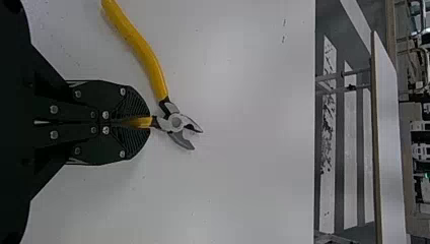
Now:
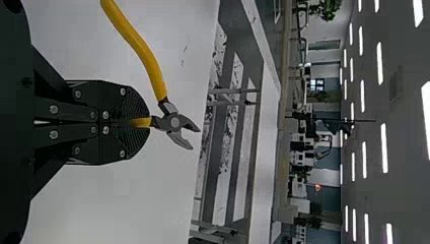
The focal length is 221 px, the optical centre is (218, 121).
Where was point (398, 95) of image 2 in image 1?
out of view
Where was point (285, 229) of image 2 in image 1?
[418, 243]
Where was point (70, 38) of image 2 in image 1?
[163, 22]
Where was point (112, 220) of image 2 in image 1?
[227, 235]
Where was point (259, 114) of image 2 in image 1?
[375, 98]
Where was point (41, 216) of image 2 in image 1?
[154, 230]
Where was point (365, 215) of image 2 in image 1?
out of view
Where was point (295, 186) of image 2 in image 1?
[426, 189]
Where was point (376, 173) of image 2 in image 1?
out of view
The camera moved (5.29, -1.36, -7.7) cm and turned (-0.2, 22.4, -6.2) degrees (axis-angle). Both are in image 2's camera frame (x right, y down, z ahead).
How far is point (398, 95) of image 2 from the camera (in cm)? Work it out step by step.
Same point in image 1: out of view, so can't triangulate
Depth ≈ 479.6 cm
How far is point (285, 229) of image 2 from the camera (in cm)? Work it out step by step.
Same point in image 1: (418, 243)
Lens distortion: small
Corrected for the turn = (418, 243) rotated by (0.2, -22.4, 6.2) degrees = (287, 230)
Shift in x = 287 - 285 = 2 px, too small to triangulate
Depth ≈ 963.7 cm
